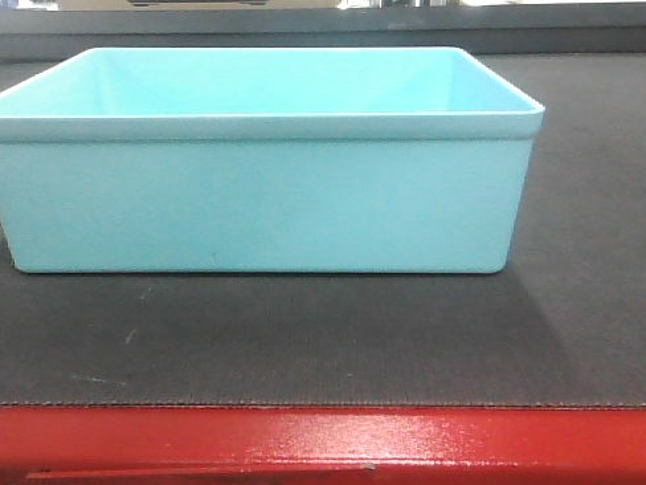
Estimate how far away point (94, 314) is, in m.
0.361
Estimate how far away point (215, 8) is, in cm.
110.2
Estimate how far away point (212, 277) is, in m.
0.394
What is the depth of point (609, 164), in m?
0.582
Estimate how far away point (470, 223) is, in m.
0.373
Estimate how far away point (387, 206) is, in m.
0.372
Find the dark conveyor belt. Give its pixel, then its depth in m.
(608, 284), 0.382 m
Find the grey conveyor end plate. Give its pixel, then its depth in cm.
(503, 31), 107.1 cm
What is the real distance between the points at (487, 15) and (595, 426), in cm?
93.5
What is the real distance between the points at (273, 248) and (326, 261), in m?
0.033
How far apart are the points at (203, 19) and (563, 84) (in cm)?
58.4
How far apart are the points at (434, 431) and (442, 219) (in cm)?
13.9
